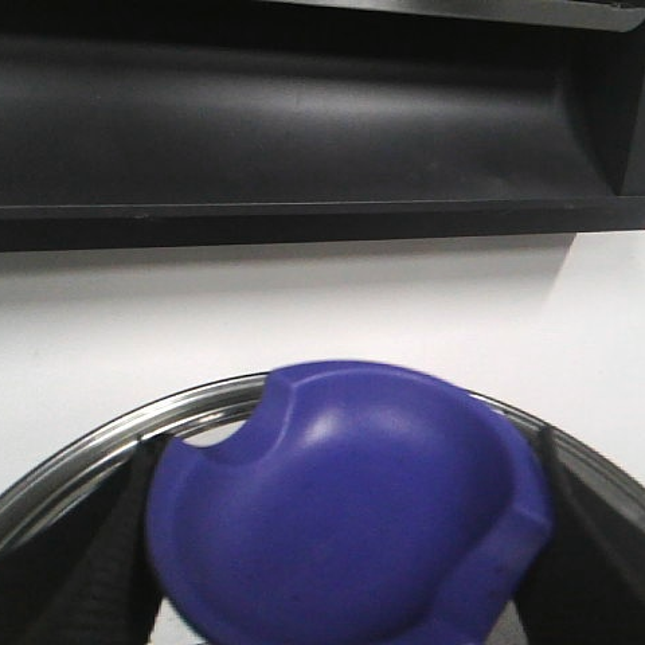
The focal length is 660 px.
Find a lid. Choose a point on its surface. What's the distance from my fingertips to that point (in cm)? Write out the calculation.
Where the fingertips would meet: at (346, 484), depth ≈ 11.6 cm
Lid: at (372, 509), depth ≈ 10.8 cm
Forward = object depth - fingertip depth = 10.8 - 11.6 = -0.8 cm
Right of the fingertips ≈ 0.4 cm
Down from the fingertips ≈ 0.2 cm
Straight-line distance = sqrt(forward^2 + right^2 + down^2) = sqrt((-0.8)^2 + 0.4^2 + 0.2^2) = 0.9 cm
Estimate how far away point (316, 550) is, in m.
0.102
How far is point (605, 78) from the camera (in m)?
0.407
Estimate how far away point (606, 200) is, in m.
0.400
